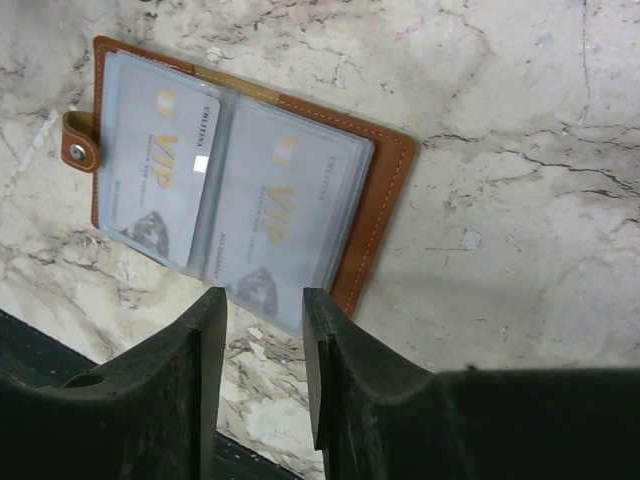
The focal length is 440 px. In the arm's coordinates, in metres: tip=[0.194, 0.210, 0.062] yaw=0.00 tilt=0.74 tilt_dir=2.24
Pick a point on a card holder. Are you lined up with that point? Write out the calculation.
Card holder: at (248, 179)
Spot straight below the gripper: (314, 260)
Gap right in the image ≈ -0.031 m
Gap up in the image ≈ 0.032 m
Image right, in the arm's axes = (cos(yaw), sin(yaw)) = (cos(0.00), sin(0.00)) = (1.000, 0.000)
Image up, in the arm's axes = (-sin(yaw), cos(yaw)) = (0.000, 1.000)
Move = gap right × image right + gap up × image up = -0.031 × (1.000, 0.000) + 0.032 × (0.000, 1.000) = (-0.031, 0.032) m
Goal = tip + move = (0.194, 0.210) + (-0.031, 0.032) = (0.163, 0.242) m
Length of the move = √((-0.031)² + 0.032²) = 0.045 m
Lined up (within 0.02 m)? 0.045 ≥ 0.02, so no
